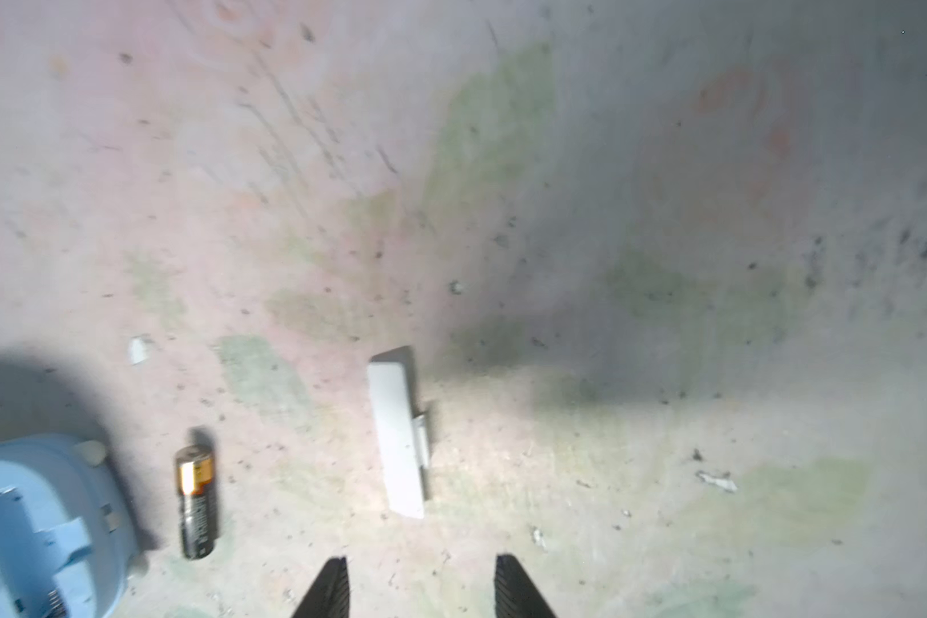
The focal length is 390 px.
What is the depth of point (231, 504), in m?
0.181
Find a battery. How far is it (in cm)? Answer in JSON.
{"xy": [197, 503], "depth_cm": 17.0}
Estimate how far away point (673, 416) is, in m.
0.121
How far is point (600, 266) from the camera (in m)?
0.117
